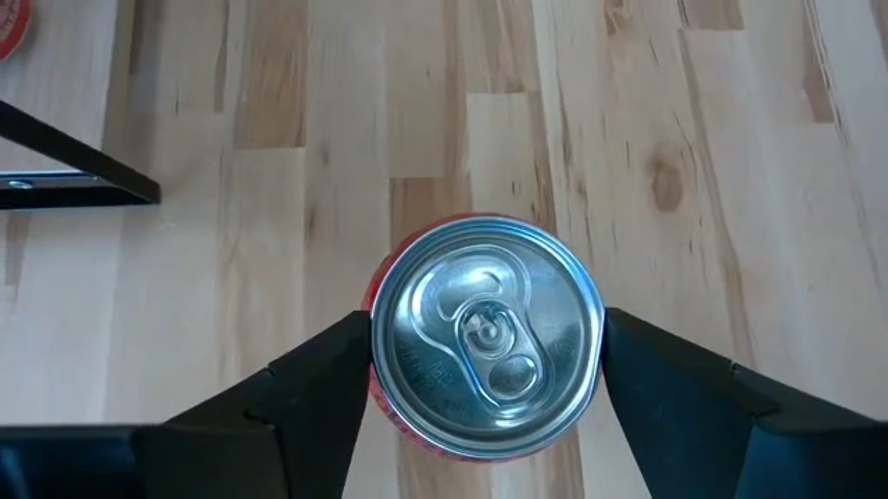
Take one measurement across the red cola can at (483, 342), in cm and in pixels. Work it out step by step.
Physical span ~ 5.5 cm
Edges: (483, 215), (483, 460)
Span in the image = 460 - 215 = 245 px
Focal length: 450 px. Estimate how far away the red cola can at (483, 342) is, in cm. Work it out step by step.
Distance from the camera = focal length * physical span / span in the image = 450 * 5.5 / 245 = 10.1 cm
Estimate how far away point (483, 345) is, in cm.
10.2
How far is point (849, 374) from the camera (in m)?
0.236
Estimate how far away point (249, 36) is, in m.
0.250
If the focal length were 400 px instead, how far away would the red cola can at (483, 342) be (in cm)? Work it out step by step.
Distance from the camera = focal length * physical span / span in the image = 400 * 5.5 / 245 = 9.0 cm
